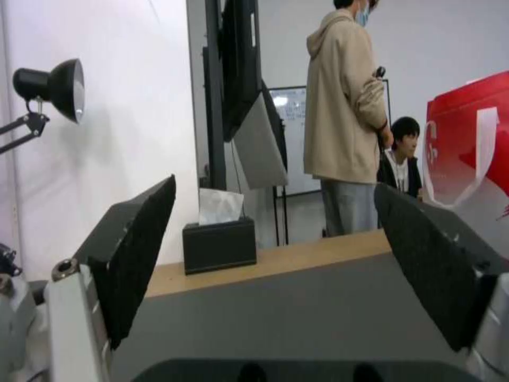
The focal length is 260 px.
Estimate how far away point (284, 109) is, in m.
2.929
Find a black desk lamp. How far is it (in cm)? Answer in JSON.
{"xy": [61, 86], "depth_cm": 62.0}
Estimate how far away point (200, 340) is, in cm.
40.9
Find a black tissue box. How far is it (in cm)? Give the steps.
Position in the image: (223, 245)
Opposite edges: (183, 250), (255, 241)
Size in pixels = √((255 − 183)² + (250 − 241)²) = 73 px
Actual size ≈ 19.4 cm
Depth = focal length × actual size ÷ size in pixels = 260 × 19.4 ÷ 73 = 69.1 cm
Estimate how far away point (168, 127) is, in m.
0.844
